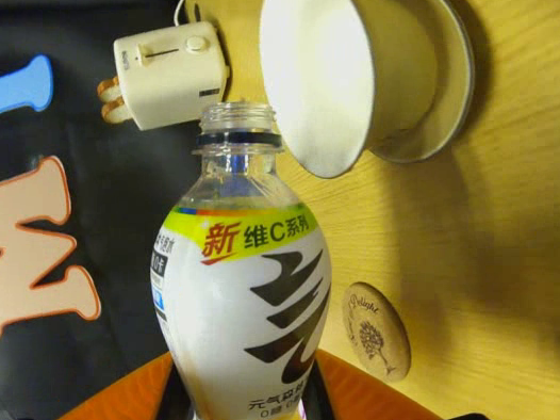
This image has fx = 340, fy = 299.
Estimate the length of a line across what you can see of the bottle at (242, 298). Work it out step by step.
True size ≈ 5.1 cm
Opposite edges: (153, 298), (328, 298)
Size in the image = 328 − 153 = 175 px
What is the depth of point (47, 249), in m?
0.60
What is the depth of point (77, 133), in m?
0.65
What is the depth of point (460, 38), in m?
0.09
